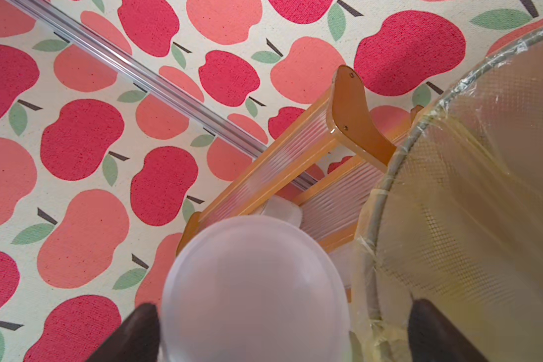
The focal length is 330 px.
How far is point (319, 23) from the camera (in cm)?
56.5
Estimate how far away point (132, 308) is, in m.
0.713
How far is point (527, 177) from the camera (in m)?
0.272
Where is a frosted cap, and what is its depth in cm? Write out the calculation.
Pixel: (255, 318)
Edges: (162, 327), (348, 317)
Apparent size = sqrt((348 - 162)^2 + (327 - 317)^2) = 186 px
Real size ≈ 4.8 cm
Depth = focal length * real size / apparent size = 330 * 4.8 / 186 = 8.5 cm
